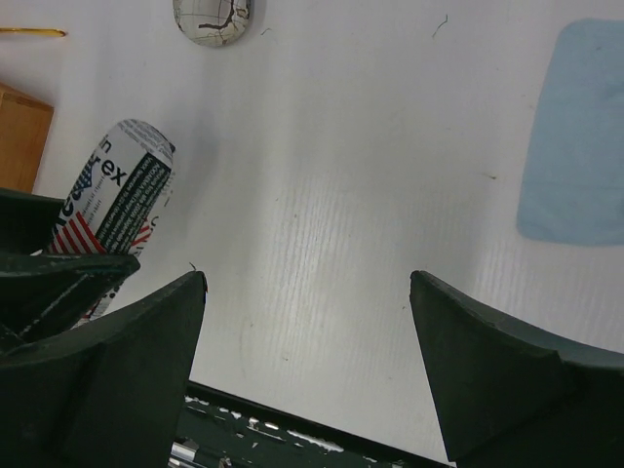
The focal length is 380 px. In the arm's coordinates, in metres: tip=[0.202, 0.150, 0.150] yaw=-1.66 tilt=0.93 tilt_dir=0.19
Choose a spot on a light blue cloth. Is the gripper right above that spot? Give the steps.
Light blue cloth: at (572, 182)
Spot straight below the gripper: (375, 255)
Offset right in the picture ≈ 0.126 m
Offset up in the picture ≈ 0.048 m
Picture right, in the arm's axes = (cos(yaw), sin(yaw)) = (cos(-1.66), sin(-1.66)) = (-0.089, -0.996)
Picture up, in the arm's axes = (-sin(yaw), cos(yaw)) = (0.996, -0.089)
Move = offset right · picture right + offset up · picture up = 0.126 · (-0.089, -0.996) + 0.048 · (0.996, -0.089) = (0.037, -0.130) m
Goal = tip + move = (0.202, 0.150) + (0.037, -0.130) = (0.239, 0.020) m
Distance to move = √(0.037² + (-0.130)²) = 0.135 m
Lined up (within 0.02 m)? 0.135 ≥ 0.02, so no
